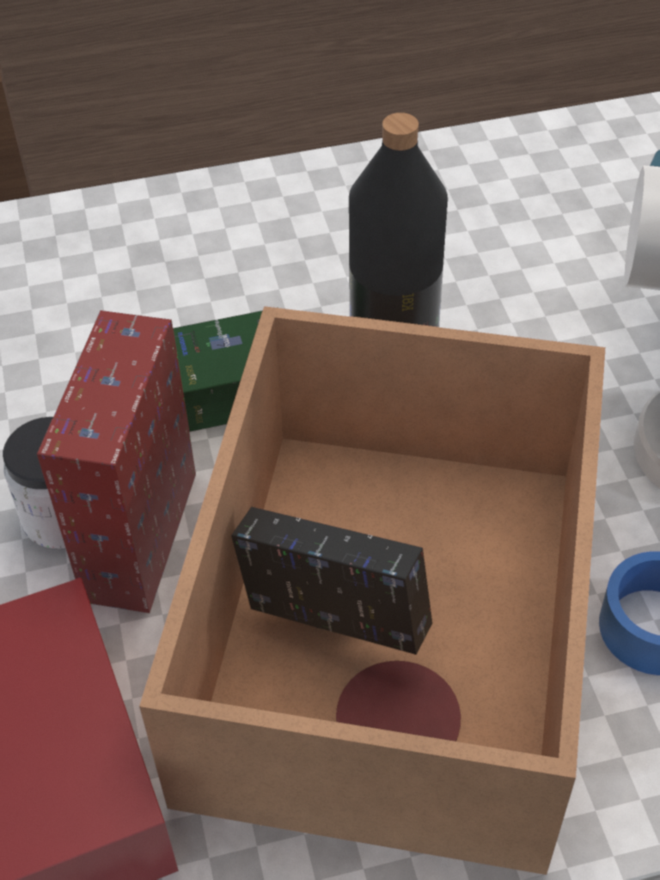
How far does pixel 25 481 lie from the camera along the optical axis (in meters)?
1.105

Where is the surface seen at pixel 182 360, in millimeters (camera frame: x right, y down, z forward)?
(-144, -77, 1247)

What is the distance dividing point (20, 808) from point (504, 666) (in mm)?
415

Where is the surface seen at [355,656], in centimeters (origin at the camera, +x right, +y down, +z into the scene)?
(2.2, 18.6, 109.9)

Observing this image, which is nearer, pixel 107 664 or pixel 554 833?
pixel 554 833

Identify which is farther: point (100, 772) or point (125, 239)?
point (125, 239)

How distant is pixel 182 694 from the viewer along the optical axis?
0.962 metres

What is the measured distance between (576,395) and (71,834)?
559mm

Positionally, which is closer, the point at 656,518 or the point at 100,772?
the point at 100,772

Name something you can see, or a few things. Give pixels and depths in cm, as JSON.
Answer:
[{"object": "coaster", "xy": [400, 701], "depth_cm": 106.6}]

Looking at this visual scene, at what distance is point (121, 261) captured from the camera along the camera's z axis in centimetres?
142.8

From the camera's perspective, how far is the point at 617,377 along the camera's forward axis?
1304 millimetres

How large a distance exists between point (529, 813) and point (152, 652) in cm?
36.8

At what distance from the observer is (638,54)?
2805 mm

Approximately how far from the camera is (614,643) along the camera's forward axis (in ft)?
3.572

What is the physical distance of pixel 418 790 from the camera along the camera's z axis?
35.66 inches

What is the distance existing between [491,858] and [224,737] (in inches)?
9.30

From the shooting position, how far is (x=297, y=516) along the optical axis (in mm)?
1195
